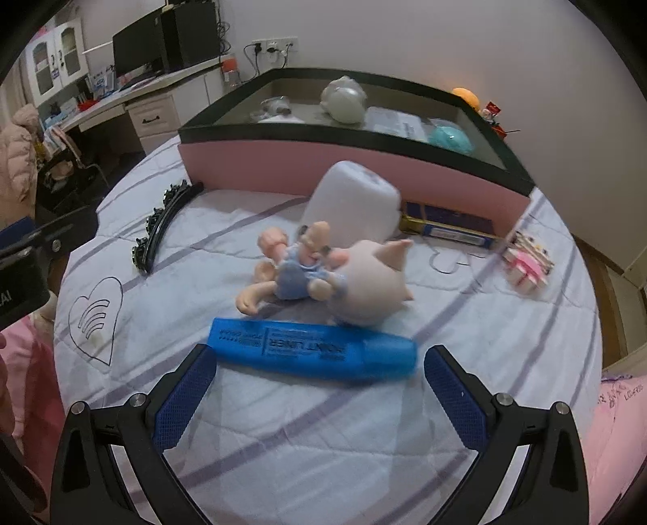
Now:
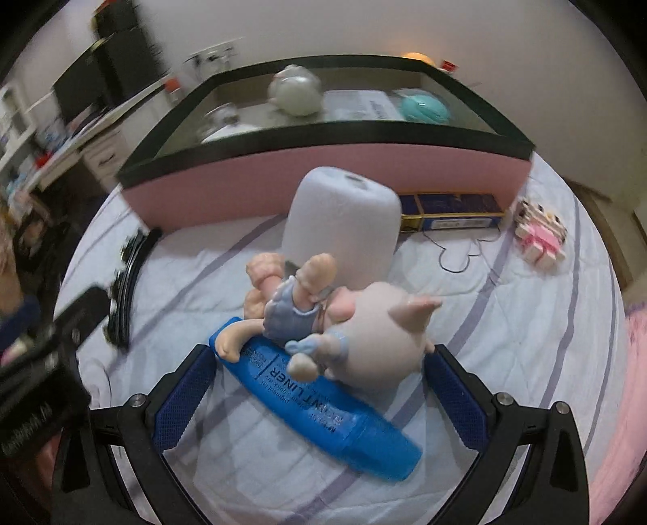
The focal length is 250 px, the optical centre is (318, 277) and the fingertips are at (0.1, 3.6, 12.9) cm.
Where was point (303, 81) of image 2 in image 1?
[353, 93]
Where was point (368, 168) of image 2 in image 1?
[387, 174]
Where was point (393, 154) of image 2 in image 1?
[411, 167]
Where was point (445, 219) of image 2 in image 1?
[443, 229]
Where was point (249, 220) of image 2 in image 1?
[281, 195]
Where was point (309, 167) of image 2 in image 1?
[337, 160]
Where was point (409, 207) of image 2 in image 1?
[414, 212]
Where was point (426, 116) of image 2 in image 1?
[449, 145]
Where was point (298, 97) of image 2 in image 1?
[345, 107]
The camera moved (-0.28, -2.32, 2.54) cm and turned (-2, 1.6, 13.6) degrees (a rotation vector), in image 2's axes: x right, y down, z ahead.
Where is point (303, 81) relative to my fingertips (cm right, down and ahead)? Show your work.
Same point in image 1: (353, 93)
Lens distortion: too large to triangulate
Depth by eye ≈ 18.4 cm
Right of the camera ≈ -1.4 cm
Down from the camera ≈ -18.7 cm
From the fingertips = (right, down, depth) - fingertips = (-1.4, -18.7, 18.4) - (0.1, 3.6, 12.9) = (-1.5, -22.3, 5.5) cm
Between the fingers? no
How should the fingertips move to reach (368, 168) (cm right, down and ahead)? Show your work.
Same point in image 1: (387, 174)
Lens distortion: too large to triangulate
Depth by eye ≈ 12.2 cm
Right of the camera ≈ 2.7 cm
Down from the camera ≈ -5.8 cm
From the fingertips = (right, down, depth) - fingertips = (2.7, -5.8, 12.2) - (0.1, 3.6, 12.9) = (2.6, -9.4, -0.7) cm
Between the fingers? no
